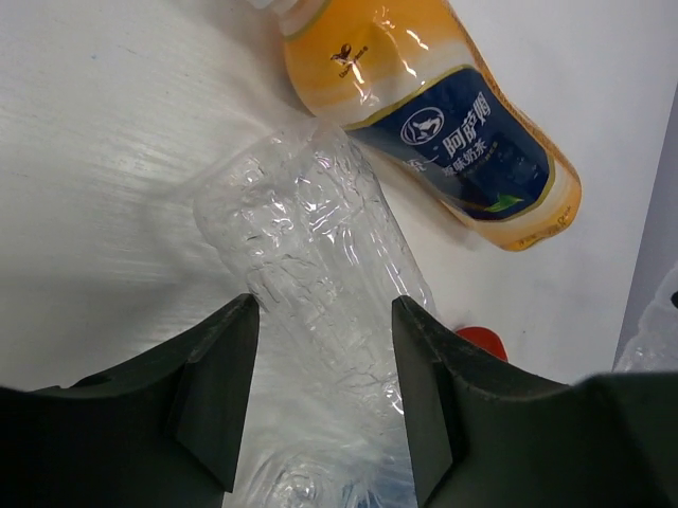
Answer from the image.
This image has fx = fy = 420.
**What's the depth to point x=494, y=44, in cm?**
Approx. 27.1 centimeters

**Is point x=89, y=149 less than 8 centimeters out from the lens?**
No

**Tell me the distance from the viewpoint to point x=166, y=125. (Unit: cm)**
Approx. 14.4 centimeters

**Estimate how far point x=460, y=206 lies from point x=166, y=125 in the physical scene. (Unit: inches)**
Approx. 5.6 inches

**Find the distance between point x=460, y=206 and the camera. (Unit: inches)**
Approx. 8.4 inches

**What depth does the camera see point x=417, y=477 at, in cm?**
Approx. 10.8 centimeters

